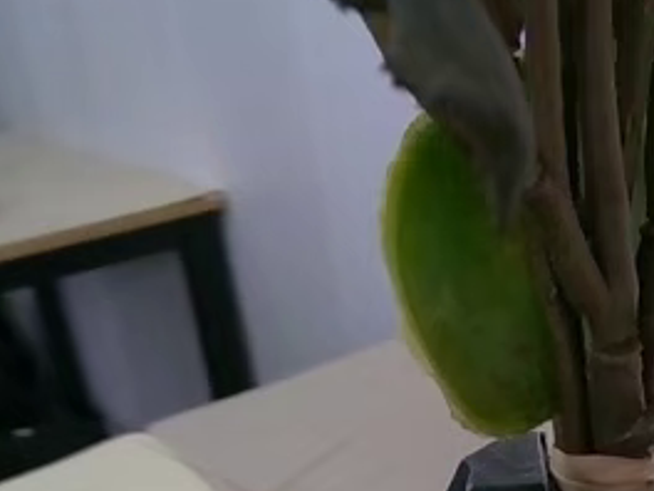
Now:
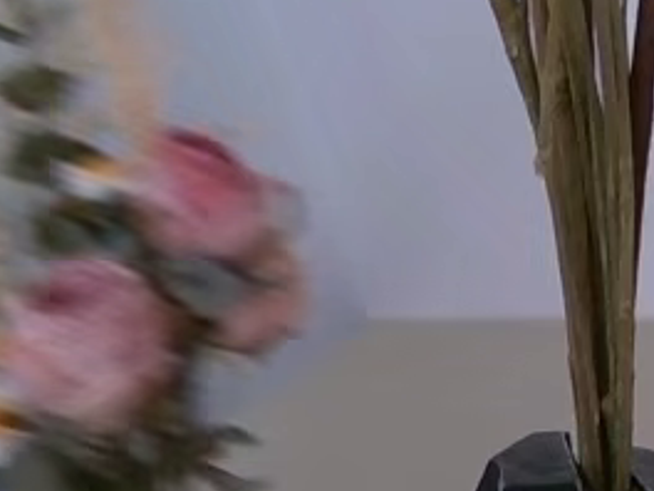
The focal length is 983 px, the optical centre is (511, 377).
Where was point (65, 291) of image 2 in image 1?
moved
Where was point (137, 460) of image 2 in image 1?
moved
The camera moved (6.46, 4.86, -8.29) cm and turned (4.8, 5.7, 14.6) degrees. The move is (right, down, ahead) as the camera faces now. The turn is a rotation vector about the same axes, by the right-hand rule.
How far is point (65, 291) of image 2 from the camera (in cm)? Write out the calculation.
Match in image 1: it moved, so can't triangulate
Depth ≈ 23.1 cm
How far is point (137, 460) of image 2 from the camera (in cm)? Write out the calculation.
Match in image 1: it moved, so can't triangulate
Depth ≈ 25.8 cm
